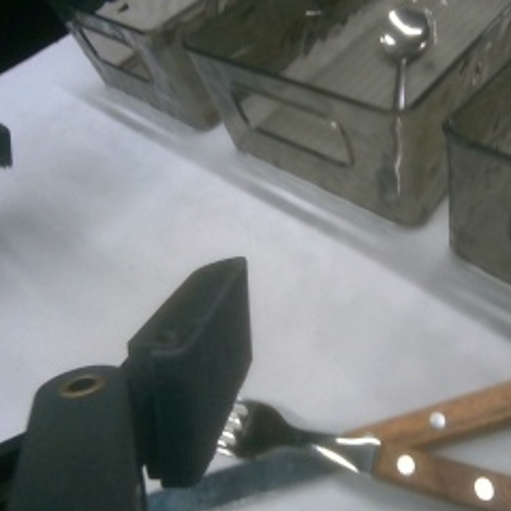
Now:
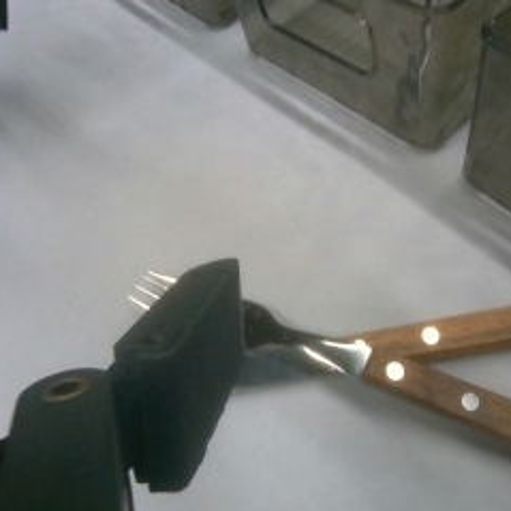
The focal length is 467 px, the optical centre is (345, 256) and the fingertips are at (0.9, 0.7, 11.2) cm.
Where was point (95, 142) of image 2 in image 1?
[101, 255]
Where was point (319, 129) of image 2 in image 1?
[309, 218]
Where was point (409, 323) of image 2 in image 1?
[415, 410]
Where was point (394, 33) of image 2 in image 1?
[365, 132]
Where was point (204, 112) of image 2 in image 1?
[199, 213]
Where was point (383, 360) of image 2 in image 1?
[393, 454]
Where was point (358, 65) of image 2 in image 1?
[336, 158]
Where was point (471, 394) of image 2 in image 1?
[484, 480]
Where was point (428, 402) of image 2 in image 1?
[443, 494]
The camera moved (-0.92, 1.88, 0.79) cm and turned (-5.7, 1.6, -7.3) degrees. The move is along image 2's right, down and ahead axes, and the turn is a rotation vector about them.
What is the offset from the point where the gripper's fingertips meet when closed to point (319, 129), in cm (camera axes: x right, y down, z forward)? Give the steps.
Match in image 1: (309, 218)
Lens distortion: small
With the camera's turn undone = (309, 218) rotated by (5.7, -1.6, 7.3) degrees = (303, 165)
Parallax in y = 165 - 129 = 36 px
Pixels from centre = 165 - 256 = -91 px
Depth = (focal length * move down - pixels from centre * move ahead) / parallax = (467 * 1.88 - (-91) * 0.79) / 36 = (877.96 - (-71.89)) / 36 = 949.85 / 36 = 26.4 cm
Right of the camera = (x - centre x) * depth / focal length = (319 - 345) * 26.4 / 467 = -1.5 cm
Down from the camera = (y - centre y) * depth / focal length = (129 - 256) * 26.4 / 467 = -7.2 cm
Offset = (right, down, depth) - fingertips = (-1.5, -7.2, 26.4) - (0.9, 0.7, 11.2) = (-2.4, -7.9, 15.2) cm
Would the fingertips close on that exact spot? no
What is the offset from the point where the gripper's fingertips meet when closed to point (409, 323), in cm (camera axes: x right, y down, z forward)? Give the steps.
Match in image 1: (415, 410)
Lens distortion: small
With the camera's turn undone = (415, 410) rotated by (5.7, -1.6, 7.3) degrees = (383, 366)
Parallax in y = 366 - 323 = 43 px
Pixels from centre = 366 - 256 = 110 px
Depth = (focal length * move down - pixels from centre * move ahead) / parallax = (467 * 1.88 - 110 * 0.79) / 43 = (877.96 - 86.9) / 43 = 791.06 / 43 = 18.4 cm
Right of the camera = (x - centre x) * depth / focal length = (409 - 345) * 18.4 / 467 = 2.5 cm
Down from the camera = (y - centre y) * depth / focal length = (323 - 256) * 18.4 / 467 = 2.6 cm
Offset = (right, down, depth) - fingertips = (2.5, 2.6, 18.4) - (0.9, 0.7, 11.2) = (1.6, 1.9, 7.2) cm
Would the fingertips close on that exact spot? no
